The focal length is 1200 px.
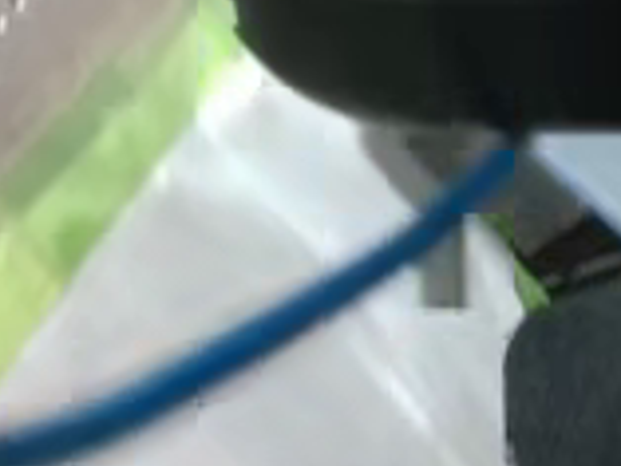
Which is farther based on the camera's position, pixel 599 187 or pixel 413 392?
pixel 599 187

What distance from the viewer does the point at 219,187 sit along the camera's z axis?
1.737 feet

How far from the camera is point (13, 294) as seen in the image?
0.387 m

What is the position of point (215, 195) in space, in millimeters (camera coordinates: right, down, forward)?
(-40, -16, 522)

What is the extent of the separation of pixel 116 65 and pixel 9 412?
190 millimetres

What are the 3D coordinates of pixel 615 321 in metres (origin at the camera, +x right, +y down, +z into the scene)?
(0.186, 0.055, 0.723)

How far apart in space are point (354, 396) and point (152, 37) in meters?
0.185

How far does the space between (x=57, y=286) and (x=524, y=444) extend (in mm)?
362

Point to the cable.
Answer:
(164,392)

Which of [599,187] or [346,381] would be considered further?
[599,187]

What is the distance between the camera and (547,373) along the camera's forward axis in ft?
2.342

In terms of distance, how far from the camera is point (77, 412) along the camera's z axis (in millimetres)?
376

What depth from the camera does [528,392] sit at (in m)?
0.709

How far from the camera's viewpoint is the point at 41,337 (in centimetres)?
38.8

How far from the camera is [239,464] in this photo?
17.58 inches

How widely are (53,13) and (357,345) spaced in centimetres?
20.7

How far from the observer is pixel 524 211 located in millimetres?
1294

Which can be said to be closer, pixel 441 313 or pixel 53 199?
pixel 53 199
